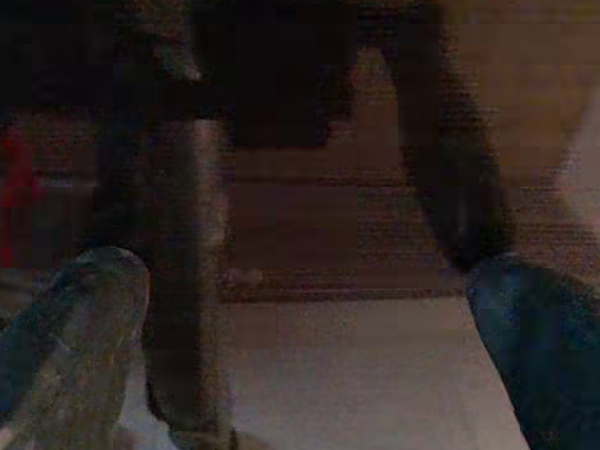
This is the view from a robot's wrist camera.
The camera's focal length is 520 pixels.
**Question:** How far into the scene is the surface at (511,378), counting from the camera? Report lengths in inches. Tell me briefly.
**Answer:** Roughly 3.4 inches from the viewpoint.

**Question:** What's the depth of the surface at (553,399) in this frame? Report lengths in inches. Answer in a sentence.
**Answer:** It's 3.1 inches away.

**Question:** Depth reading at the surface at (73,354)? Report lengths in inches. Answer in a sentence.
**Answer:** I'd say 2.5 inches.

**Question:** Is the surface at (598,420) nearer the camera than the surface at (116,257) is? (yes/no)
**Answer:** yes

**Question:** How far into the scene is the surface at (582,397), counting from the camera? Report lengths in inches. Answer in a sentence.
**Answer:** Its depth is about 2.9 inches.

**Question:** Can you tell how far the surface at (535,411) is from the camera? Report lengths in inches. Tell me briefly.
**Answer:** Roughly 3.2 inches from the viewpoint.

**Question:** Any idea how far the surface at (511,378) is from the surface at (582,397)? Report lengths in inches. Tell me briefly.
**Answer:** Somewhere around 0.6 inches.

